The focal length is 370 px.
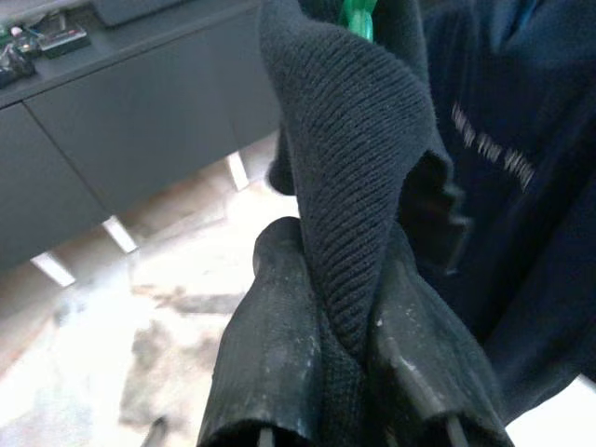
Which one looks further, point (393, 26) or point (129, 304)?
point (129, 304)

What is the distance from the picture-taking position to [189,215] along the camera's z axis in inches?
44.86

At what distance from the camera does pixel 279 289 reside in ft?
0.202

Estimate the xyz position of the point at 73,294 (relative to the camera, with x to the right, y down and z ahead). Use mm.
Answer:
(-615, 188, 1003)

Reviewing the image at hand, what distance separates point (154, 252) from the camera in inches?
41.77

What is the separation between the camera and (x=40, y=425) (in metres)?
0.790

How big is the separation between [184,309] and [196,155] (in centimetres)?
38.0

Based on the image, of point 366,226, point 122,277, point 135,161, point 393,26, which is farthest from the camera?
point 122,277

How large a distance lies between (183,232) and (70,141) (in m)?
0.418

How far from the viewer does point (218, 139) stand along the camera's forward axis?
0.911 m

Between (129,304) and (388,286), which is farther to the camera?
(129,304)

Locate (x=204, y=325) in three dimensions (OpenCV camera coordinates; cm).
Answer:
(-22.6, 23.9, 88.5)

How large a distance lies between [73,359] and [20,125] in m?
0.544

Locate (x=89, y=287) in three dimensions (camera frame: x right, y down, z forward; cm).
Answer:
(-57.4, 16.9, 101.1)

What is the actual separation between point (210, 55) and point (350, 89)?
32.80 inches

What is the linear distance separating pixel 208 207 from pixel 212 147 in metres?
0.277

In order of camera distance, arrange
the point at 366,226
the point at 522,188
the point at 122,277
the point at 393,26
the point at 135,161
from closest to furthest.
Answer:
the point at 366,226, the point at 393,26, the point at 522,188, the point at 135,161, the point at 122,277

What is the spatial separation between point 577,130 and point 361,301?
0.735ft

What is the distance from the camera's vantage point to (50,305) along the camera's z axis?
990 mm

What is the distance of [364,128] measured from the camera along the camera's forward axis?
62mm

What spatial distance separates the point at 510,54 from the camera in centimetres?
22.8

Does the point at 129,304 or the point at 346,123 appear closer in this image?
the point at 346,123

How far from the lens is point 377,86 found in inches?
2.48
